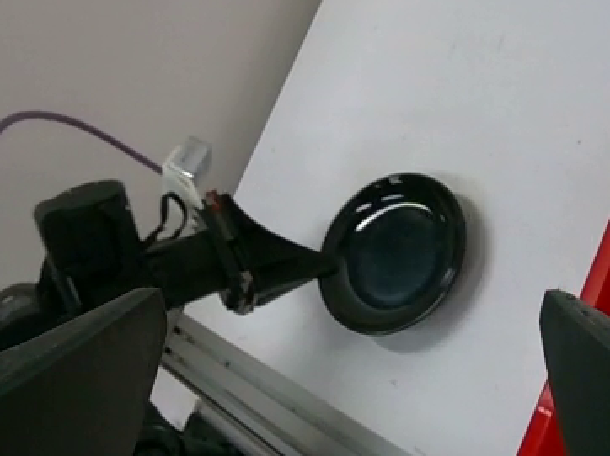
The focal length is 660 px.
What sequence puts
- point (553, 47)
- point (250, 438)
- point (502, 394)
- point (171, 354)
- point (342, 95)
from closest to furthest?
point (502, 394)
point (553, 47)
point (250, 438)
point (342, 95)
point (171, 354)

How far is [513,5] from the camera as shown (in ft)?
2.030

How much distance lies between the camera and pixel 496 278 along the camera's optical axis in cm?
51.6

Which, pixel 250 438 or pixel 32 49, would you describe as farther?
pixel 32 49

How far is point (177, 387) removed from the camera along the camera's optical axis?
0.803m

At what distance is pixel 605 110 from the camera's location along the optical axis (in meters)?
0.492

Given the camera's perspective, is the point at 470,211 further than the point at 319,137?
No

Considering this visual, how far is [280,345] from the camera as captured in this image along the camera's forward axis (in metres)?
0.704

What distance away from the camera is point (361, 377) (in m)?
0.594

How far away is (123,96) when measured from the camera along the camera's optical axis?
86.6 cm

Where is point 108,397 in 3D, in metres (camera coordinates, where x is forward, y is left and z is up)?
(0.126, 0.036, -0.031)

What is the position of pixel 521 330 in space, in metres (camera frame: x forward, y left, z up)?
(0.481, -0.162, -0.077)

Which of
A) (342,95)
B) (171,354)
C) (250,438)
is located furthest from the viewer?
(171,354)

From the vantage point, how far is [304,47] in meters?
0.913

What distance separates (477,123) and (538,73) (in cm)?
7.0

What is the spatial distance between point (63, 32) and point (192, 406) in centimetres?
46.8

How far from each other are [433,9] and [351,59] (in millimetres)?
131

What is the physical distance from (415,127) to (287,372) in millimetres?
282

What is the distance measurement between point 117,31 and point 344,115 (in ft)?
1.030

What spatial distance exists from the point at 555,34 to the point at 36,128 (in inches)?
23.58

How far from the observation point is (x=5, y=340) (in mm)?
505

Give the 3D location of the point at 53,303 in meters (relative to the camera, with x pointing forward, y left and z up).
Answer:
(0.526, 0.191, -0.058)

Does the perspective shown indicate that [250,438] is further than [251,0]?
No
